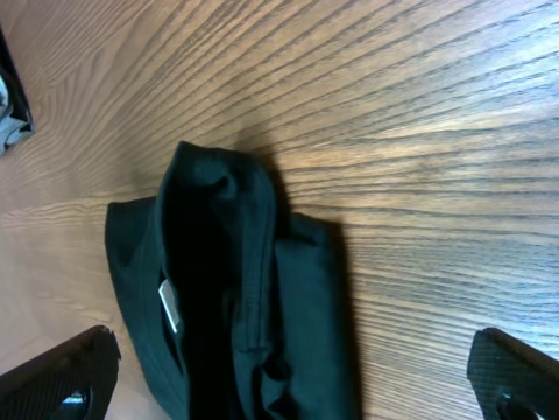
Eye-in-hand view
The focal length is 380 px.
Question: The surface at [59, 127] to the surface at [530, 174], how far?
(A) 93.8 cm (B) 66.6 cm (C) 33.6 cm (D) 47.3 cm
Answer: D

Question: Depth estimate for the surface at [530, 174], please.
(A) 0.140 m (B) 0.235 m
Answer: A

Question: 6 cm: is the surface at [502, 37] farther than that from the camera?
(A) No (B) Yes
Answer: B

